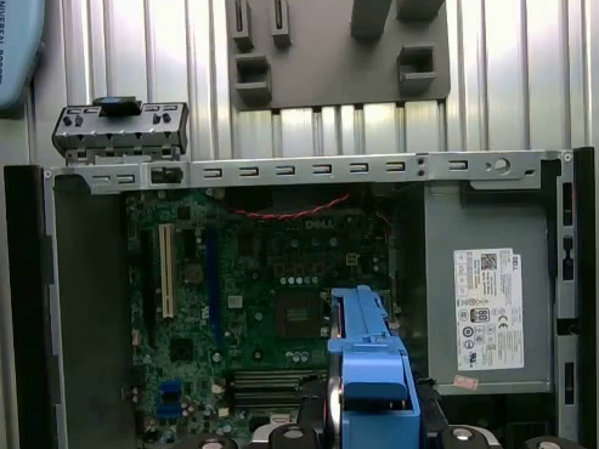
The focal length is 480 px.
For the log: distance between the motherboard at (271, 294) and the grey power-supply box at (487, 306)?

about 20.9 centimeters

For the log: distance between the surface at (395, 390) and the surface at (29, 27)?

about 46.4 centimeters

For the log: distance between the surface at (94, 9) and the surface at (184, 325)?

about 31.4 centimeters

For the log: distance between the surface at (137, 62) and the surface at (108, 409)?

about 31.4 centimeters

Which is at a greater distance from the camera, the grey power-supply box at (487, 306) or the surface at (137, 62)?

the surface at (137, 62)

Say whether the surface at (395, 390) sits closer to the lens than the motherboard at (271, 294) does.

yes

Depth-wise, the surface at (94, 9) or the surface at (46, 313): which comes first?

the surface at (46, 313)

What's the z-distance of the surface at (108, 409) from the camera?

about 40.2 centimeters

